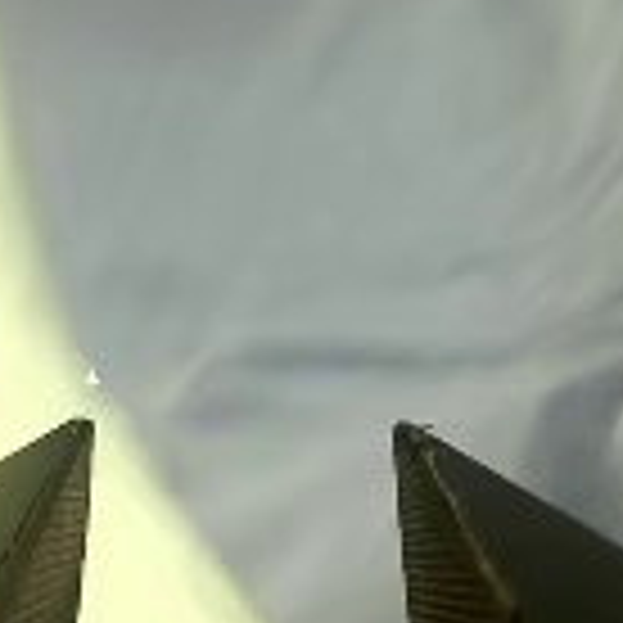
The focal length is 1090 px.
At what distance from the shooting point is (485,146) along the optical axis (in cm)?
27.7

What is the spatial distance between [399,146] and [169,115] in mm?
62

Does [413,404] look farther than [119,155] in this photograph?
Yes

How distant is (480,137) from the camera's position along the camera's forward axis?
276 mm

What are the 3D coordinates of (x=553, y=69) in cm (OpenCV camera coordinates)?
(6.1, -6.1, 27.6)

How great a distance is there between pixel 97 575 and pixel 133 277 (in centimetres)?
9.1

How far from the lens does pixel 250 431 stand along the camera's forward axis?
0.288 meters

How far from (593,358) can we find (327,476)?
0.319 feet

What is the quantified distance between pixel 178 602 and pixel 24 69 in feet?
0.552

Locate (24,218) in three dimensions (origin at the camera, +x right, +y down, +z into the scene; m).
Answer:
(-0.060, -0.019, 0.223)

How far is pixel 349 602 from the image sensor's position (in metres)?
0.353

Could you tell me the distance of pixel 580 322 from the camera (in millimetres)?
335

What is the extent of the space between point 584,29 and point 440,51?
0.044m

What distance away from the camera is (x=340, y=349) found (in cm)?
28.8

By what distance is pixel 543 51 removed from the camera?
27.2 cm

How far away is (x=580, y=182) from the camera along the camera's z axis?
0.993 ft

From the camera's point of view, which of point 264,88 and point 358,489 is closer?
point 264,88

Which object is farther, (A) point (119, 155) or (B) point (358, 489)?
(B) point (358, 489)

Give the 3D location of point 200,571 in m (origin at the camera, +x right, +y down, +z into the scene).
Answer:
(-0.031, 0.074, 0.308)

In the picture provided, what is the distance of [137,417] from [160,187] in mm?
62

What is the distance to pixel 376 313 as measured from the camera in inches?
11.33
